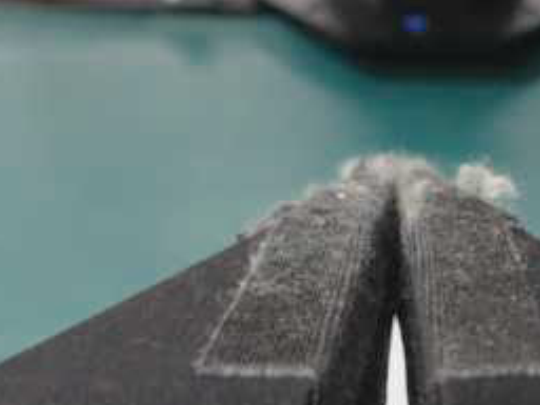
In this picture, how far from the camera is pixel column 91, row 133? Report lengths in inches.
27.3 in
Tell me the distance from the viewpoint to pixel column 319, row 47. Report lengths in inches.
30.0 in
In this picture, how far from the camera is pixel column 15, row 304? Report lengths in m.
0.591 m
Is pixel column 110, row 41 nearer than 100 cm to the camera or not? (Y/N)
Y
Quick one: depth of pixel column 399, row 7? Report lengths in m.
0.724 m
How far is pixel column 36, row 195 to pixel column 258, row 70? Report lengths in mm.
150 mm
